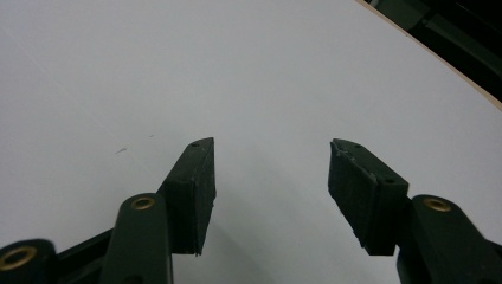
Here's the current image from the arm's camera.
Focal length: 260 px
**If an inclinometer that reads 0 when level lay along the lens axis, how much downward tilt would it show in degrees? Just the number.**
53

